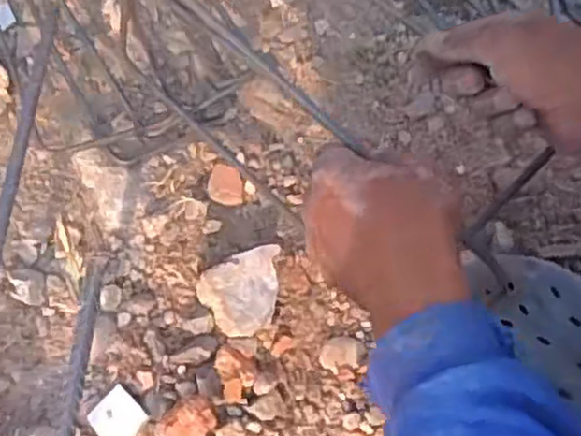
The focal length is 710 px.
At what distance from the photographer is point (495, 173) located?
2.101ft

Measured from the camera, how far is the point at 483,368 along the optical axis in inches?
12.05

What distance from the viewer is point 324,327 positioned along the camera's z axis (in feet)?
1.902

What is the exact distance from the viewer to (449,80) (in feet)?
1.596

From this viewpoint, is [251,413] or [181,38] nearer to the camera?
[251,413]

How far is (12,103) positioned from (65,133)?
2.19 inches

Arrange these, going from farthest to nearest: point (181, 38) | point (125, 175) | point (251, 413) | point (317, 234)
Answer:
1. point (181, 38)
2. point (125, 175)
3. point (251, 413)
4. point (317, 234)

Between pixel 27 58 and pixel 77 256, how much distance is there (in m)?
0.209

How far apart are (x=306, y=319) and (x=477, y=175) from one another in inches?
7.74

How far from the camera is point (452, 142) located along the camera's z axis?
0.652m

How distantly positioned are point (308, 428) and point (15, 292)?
0.251 metres

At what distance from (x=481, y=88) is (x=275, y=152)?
0.677ft

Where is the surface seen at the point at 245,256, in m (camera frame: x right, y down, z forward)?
(-0.037, 0.030, 0.565)

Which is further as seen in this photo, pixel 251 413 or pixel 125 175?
pixel 125 175

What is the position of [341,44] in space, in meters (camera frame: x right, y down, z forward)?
(0.046, -0.164, 0.685)

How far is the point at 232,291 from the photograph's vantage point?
55.0 centimetres

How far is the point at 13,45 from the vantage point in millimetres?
643

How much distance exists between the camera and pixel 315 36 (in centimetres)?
68.7

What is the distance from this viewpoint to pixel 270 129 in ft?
2.095

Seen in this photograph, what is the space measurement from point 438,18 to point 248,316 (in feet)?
1.156

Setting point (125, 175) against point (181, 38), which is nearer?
point (125, 175)

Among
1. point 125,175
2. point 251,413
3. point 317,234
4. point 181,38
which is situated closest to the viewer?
point 317,234

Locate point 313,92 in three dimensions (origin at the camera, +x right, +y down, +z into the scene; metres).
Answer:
(0.020, -0.116, 0.665)
